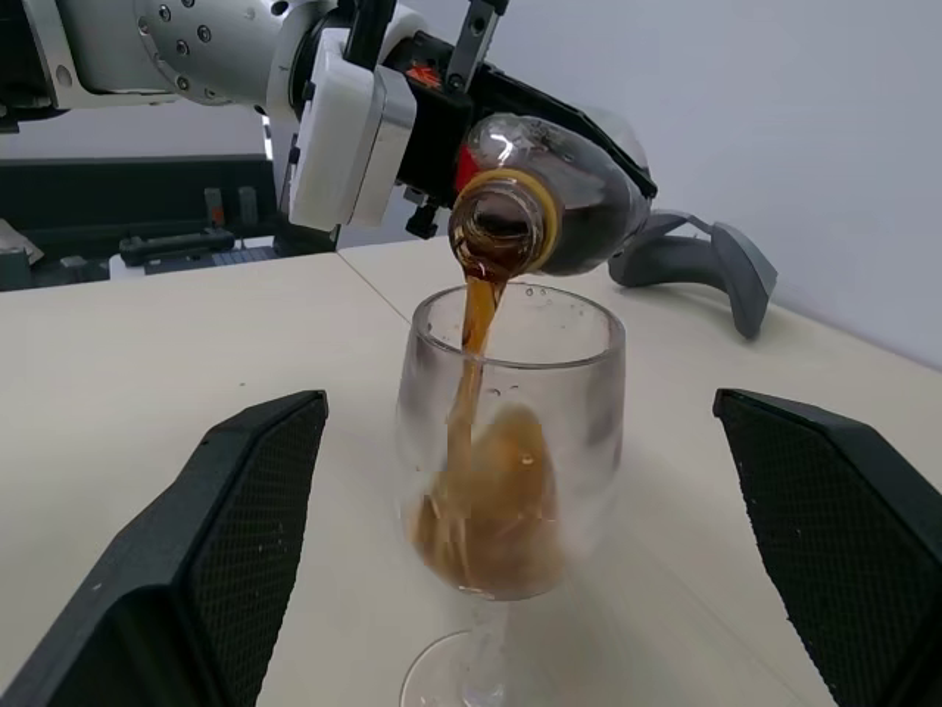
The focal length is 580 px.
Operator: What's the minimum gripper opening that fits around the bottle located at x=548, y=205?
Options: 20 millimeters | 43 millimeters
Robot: 43 millimeters
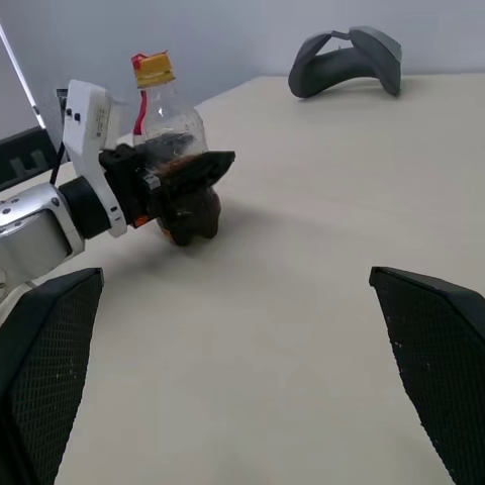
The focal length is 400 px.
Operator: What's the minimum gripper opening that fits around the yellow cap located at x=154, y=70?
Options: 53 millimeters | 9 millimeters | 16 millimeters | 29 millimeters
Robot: 29 millimeters
